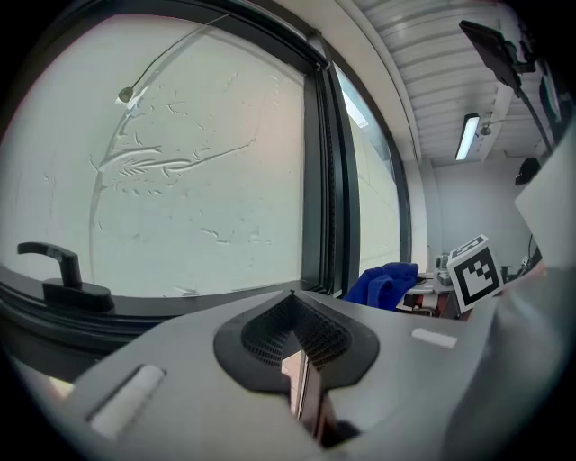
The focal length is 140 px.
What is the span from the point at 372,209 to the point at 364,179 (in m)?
0.17

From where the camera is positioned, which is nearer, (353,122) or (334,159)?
(334,159)

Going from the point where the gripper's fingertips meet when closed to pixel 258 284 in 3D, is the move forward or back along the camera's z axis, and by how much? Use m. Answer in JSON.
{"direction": "forward", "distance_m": 0.137}

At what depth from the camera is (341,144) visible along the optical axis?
30.8 cm

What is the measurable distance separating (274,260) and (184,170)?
0.23 meters

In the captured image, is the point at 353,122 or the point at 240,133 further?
the point at 353,122

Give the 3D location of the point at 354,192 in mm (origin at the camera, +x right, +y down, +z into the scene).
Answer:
(157, -87, 308)

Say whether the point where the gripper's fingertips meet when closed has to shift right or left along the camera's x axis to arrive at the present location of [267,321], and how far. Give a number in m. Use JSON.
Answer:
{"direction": "left", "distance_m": 0.022}

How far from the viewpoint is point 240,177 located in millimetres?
232

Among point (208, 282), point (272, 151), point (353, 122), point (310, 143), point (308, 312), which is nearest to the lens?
point (308, 312)

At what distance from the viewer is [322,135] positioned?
302 millimetres

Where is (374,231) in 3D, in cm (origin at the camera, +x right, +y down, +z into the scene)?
(48.2, 2.4, 69.9)

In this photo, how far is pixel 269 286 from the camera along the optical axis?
26.0cm

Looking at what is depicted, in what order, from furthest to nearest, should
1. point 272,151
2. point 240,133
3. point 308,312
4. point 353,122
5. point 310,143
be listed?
1. point 353,122
2. point 310,143
3. point 272,151
4. point 240,133
5. point 308,312

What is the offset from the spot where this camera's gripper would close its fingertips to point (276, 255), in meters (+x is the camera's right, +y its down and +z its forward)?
(-0.035, 0.004, 0.168)

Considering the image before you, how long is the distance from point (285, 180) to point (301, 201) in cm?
6.5

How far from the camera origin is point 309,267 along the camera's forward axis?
30.2 centimetres

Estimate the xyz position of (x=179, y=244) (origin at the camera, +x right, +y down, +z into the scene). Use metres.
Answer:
(-0.161, 0.025, 0.166)

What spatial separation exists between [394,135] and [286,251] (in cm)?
244.0

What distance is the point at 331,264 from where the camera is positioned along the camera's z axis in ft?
0.88

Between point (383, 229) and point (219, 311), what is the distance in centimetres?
104.5

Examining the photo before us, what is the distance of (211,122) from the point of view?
192 mm

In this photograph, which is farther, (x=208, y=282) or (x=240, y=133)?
(x=240, y=133)

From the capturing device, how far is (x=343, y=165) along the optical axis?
30.4cm

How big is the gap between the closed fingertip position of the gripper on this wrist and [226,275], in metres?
0.15

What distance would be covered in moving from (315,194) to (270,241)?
0.15 m

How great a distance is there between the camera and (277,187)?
28.5 cm
